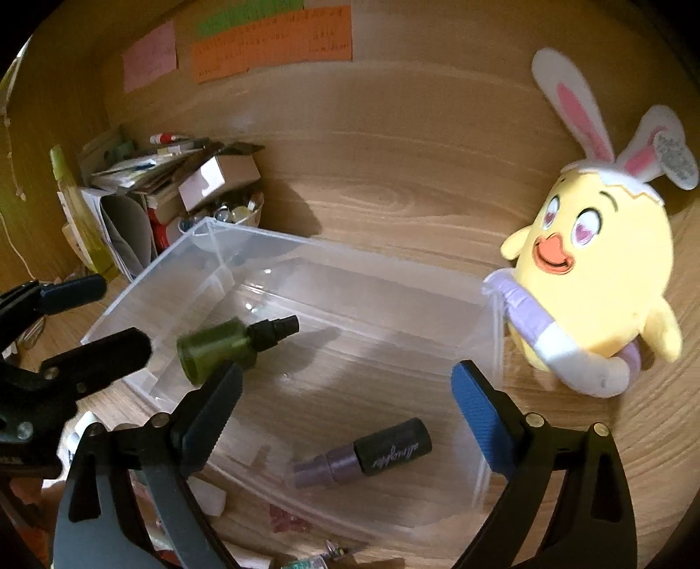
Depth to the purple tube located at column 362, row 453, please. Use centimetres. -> Maybe 13 cm.
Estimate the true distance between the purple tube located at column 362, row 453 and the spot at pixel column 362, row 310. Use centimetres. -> ~12 cm
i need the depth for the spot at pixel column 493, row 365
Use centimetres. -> I'd estimate 12 cm.
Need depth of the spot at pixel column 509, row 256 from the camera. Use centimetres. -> That's 25 cm.
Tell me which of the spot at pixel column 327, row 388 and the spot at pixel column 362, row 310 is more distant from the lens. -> Farther: the spot at pixel column 362, row 310
